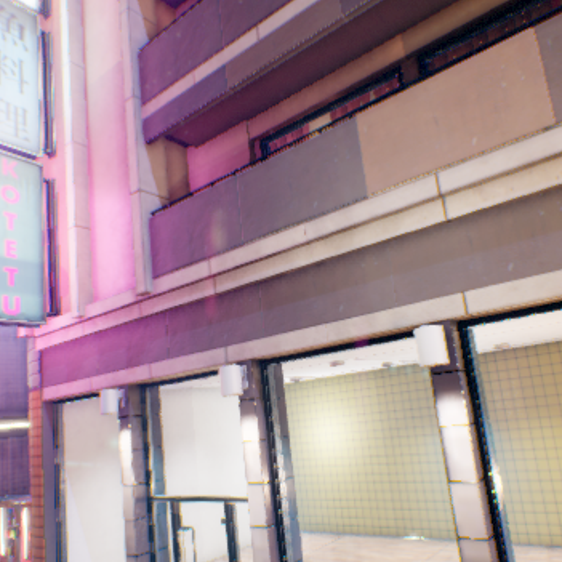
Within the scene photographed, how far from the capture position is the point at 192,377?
8.25 meters

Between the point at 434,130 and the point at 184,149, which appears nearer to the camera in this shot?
the point at 434,130

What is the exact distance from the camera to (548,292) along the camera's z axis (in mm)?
4992

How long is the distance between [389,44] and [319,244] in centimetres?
348

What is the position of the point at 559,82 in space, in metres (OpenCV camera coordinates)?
(2.64, -1.86, 5.05)

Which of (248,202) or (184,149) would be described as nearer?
(248,202)

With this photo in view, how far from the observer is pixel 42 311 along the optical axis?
9.94 m

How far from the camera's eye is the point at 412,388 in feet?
43.9

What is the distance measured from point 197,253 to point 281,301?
65.8 inches

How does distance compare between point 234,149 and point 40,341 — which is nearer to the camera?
point 234,149

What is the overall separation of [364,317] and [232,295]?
7.26 feet

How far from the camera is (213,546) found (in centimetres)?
1288

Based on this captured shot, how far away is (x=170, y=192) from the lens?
9.68 metres

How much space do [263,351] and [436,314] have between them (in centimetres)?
248

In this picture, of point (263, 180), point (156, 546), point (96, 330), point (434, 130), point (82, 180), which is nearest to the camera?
point (434, 130)

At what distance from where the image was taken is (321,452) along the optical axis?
14753 millimetres

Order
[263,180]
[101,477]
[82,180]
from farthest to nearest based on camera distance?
1. [101,477]
2. [82,180]
3. [263,180]

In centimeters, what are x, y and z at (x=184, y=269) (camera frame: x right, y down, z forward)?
(-150, -14, 796)

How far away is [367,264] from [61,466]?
798 centimetres

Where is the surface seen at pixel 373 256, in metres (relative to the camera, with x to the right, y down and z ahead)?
(1.11, -0.26, 6.22)

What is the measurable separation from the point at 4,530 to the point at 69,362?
565 centimetres

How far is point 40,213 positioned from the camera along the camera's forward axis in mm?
10475

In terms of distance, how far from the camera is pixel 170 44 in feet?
29.3
